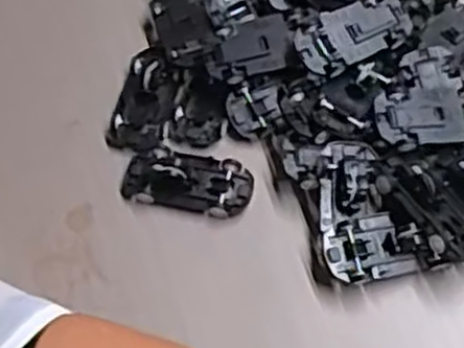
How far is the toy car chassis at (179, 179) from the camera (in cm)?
40.0
